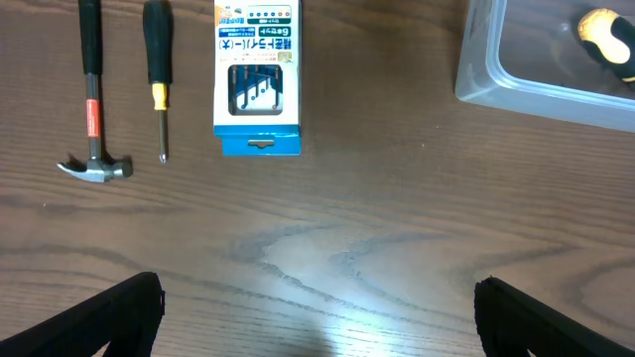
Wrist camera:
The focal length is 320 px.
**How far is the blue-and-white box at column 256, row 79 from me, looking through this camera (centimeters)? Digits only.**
29.2

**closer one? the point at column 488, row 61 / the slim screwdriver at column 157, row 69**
point at column 488, row 61

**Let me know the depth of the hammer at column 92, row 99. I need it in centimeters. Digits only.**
30.6

